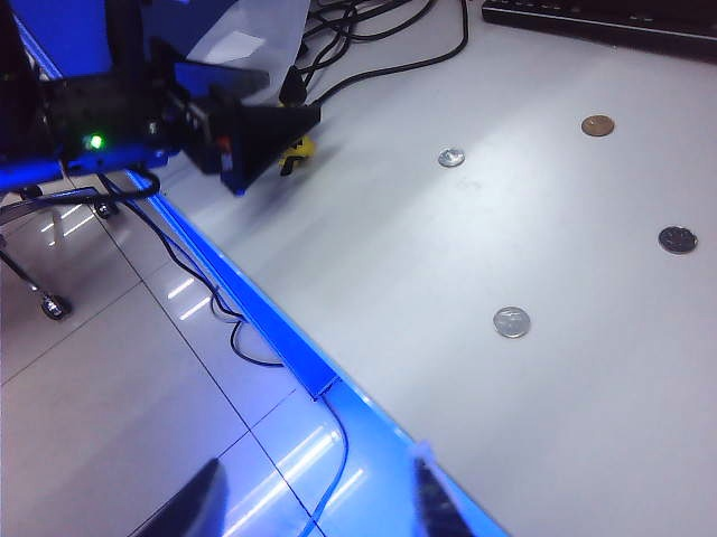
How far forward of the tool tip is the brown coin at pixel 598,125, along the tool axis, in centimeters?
It's 28.5 cm.
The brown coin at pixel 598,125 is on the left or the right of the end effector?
Confirmed: right.
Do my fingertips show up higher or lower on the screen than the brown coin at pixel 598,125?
The fingertips are lower in the image.
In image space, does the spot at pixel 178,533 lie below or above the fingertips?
In the photo, the spot at pixel 178,533 is below the fingertips.
